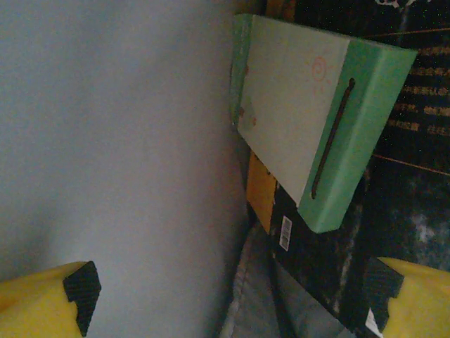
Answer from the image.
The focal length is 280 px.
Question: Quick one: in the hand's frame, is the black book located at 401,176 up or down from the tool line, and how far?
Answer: 1.6 centimeters up

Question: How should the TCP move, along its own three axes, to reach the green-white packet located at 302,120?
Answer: 3.8 centimeters to the right, 3.2 centimeters up, 7.3 centimeters forward

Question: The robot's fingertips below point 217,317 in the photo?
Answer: No

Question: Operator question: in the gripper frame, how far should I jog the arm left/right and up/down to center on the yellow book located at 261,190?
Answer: 2.9 centimeters to the right, 4.8 centimeters down

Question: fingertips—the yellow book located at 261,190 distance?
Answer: Roughly 14.9 centimeters

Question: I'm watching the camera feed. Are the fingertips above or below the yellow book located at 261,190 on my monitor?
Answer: Below

